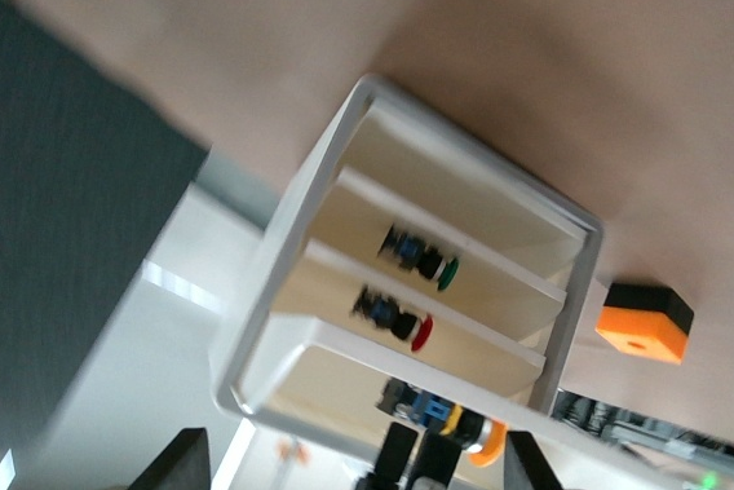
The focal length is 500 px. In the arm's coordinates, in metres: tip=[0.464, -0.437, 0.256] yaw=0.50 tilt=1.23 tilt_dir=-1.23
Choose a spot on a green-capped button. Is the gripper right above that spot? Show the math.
Green-capped button: at (419, 255)
Going straight down, the gripper lands: above the image
Offset right in the image: about -0.029 m
Offset up in the image: about -0.295 m
Image right, in the arm's axes = (cos(yaw), sin(yaw)) = (cos(0.50), sin(0.50)) = (0.878, 0.479)
Image up, in the arm's axes = (-sin(yaw), cos(yaw)) = (-0.479, 0.878)
Move = offset right * image right + offset up * image up = -0.029 * (0.878, 0.479) + (-0.295) * (-0.479, 0.878) = (0.116, -0.273) m
New position = tip + move = (0.464, -0.437) + (0.116, -0.273) = (0.580, -0.710) m
Distance to move = sqrt(0.116^2 + (-0.273)^2) = 0.297 m
Lined up (within 0.02 m)? 0.297 >= 0.02, so no
